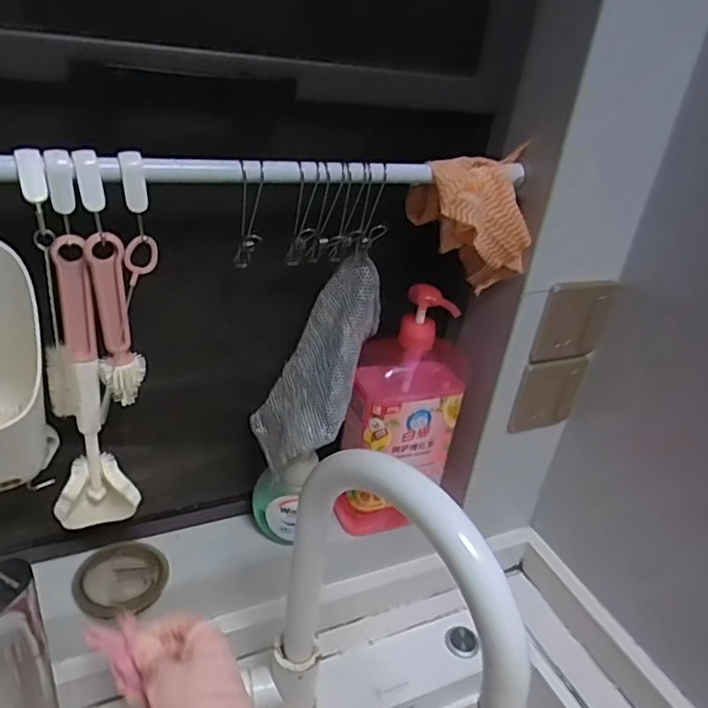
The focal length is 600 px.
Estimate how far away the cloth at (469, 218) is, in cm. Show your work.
Edge pixels: (475, 156), (475, 295)
Actual size ≈ 12.8 cm
Size in the image = 295 - 156 = 139 px
Depth = focal length · actual size / size in the image = 600 · 12.8 / 139 = 55.3 cm
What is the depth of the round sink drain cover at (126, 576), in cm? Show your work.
Edge pixels: (73, 580), (167, 580)
Actual size ≈ 8.9 cm
Size in the image = 167 - 73 = 94 px
Depth = focal length · actual size / size in the image = 600 · 8.9 / 94 = 56.8 cm
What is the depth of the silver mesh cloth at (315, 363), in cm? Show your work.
Edge pixels: (377, 272), (269, 467)
Actual size ≈ 21.5 cm
Size in the image = √((377 - 269)² + (467 - 272)²) = 223 px
Depth = focal length · actual size / size in the image = 600 · 21.5 / 223 = 57.8 cm
